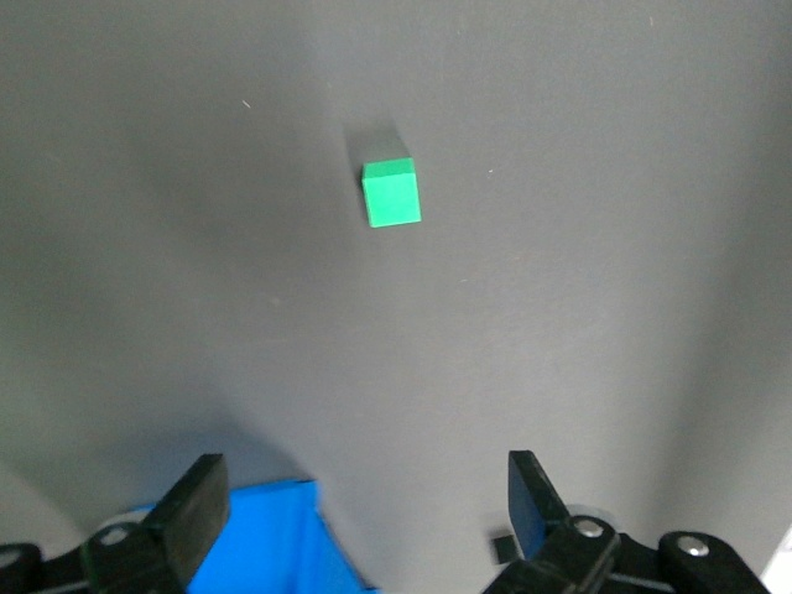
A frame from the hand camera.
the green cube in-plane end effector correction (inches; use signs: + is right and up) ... 0, 5
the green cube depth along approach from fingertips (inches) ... 7
